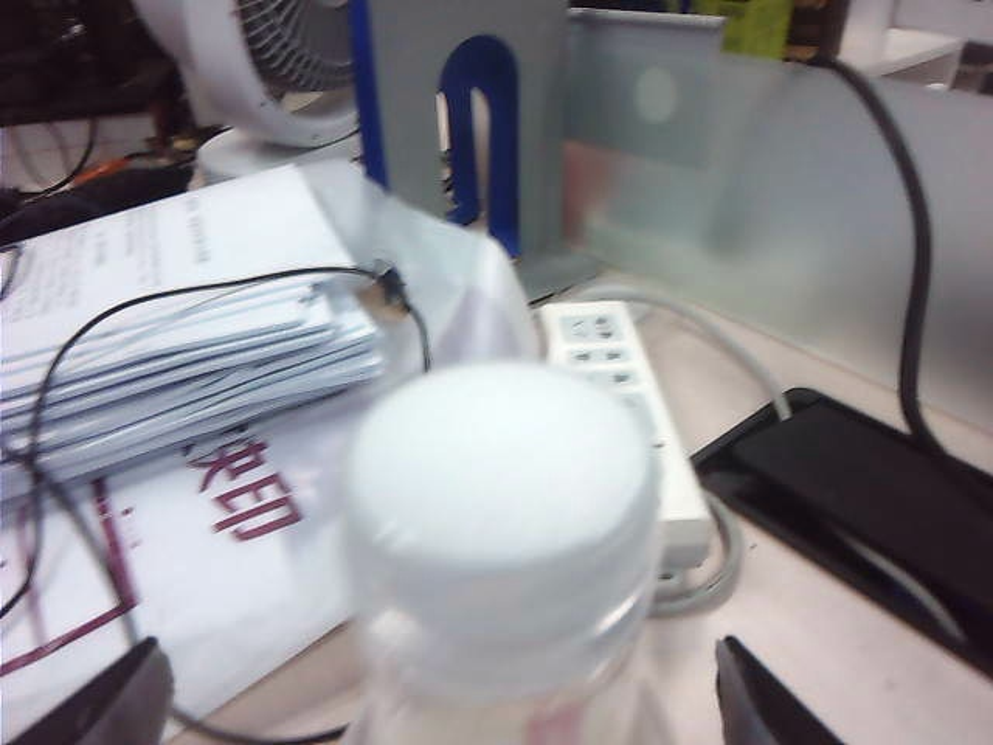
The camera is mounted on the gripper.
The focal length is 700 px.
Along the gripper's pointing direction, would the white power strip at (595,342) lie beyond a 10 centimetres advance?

yep

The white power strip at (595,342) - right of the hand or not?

yep

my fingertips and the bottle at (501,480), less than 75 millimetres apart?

yep

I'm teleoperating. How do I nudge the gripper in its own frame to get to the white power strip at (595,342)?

right 5.4 centimetres, down 11.3 centimetres, forward 28.7 centimetres

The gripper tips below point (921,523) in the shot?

yep

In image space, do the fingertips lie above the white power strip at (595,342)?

nope

